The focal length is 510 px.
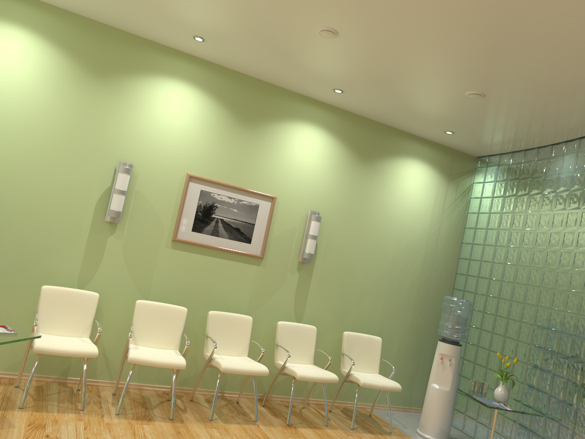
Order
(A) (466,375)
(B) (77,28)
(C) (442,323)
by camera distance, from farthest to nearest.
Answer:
(A) (466,375) > (C) (442,323) > (B) (77,28)

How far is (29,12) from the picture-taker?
4520 mm

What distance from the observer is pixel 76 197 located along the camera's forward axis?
185 inches

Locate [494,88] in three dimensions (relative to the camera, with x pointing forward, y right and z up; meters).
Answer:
(4.37, 1.74, 1.13)

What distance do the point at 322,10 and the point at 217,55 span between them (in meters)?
1.64

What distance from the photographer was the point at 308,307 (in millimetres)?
5696

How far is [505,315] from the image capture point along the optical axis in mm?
5631

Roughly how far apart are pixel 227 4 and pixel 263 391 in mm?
3867

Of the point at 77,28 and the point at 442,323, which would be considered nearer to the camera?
the point at 77,28

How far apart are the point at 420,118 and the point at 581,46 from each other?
223 centimetres

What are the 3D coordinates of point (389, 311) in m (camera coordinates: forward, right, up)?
(6.14, 1.18, -1.11)

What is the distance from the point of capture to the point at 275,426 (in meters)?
4.71

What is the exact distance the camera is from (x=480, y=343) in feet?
19.4

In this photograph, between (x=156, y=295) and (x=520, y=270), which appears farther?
(x=520, y=270)

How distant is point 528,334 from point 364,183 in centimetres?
238

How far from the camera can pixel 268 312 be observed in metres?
5.50

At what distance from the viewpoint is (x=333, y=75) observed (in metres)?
4.85

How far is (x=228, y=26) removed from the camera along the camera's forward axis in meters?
4.25

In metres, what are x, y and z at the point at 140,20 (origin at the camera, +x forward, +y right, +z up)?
(4.53, -1.36, 1.78)

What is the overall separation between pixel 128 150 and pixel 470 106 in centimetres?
333

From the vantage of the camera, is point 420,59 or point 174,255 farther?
point 174,255

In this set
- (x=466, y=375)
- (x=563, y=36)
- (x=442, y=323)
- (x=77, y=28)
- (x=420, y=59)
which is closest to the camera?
(x=563, y=36)

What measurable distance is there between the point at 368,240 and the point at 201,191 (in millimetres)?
2070
